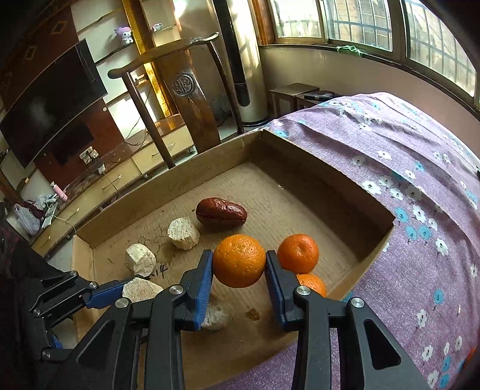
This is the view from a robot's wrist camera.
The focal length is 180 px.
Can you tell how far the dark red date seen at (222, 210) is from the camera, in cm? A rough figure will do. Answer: The dark red date seen at (222, 210) sits about 17 centimeters away.
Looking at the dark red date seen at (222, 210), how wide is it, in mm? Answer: I'd put it at 26 millimeters.
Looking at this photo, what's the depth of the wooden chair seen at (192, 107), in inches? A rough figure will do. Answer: Around 25 inches.
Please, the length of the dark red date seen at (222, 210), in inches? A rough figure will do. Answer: Around 2 inches, longest side.
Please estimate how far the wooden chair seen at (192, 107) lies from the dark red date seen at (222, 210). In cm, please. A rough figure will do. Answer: I get 62 centimeters.
